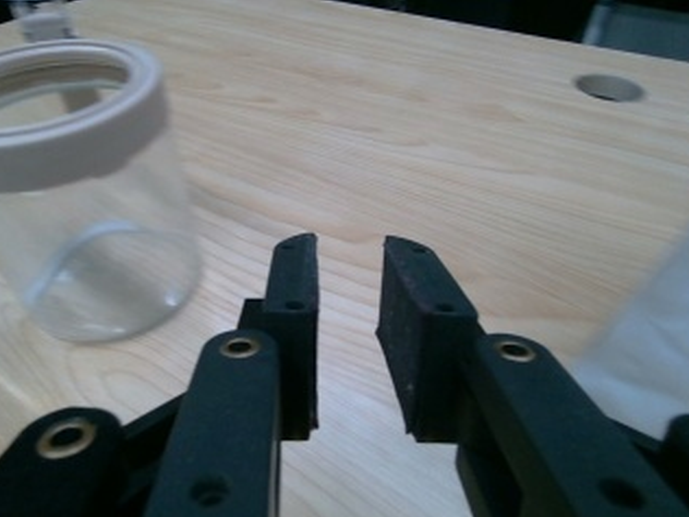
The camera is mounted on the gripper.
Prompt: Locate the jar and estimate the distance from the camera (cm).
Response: (68,184), 14 centimeters

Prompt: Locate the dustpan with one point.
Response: Not found.

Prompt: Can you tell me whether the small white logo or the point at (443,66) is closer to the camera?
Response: Small white logo not found.

